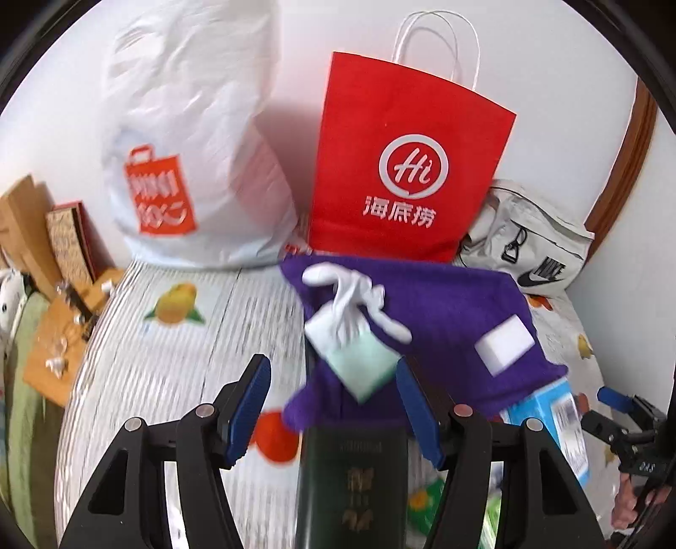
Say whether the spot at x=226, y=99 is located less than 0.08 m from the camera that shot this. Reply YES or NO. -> NO
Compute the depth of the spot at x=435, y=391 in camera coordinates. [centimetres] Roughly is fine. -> 8 cm
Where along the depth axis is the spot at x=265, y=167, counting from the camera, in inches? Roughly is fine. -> 10 in
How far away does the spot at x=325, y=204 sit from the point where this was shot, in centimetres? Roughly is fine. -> 32 cm
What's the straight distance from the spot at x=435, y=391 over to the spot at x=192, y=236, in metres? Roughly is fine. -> 0.26 m
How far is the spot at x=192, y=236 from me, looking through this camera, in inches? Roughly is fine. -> 10 in
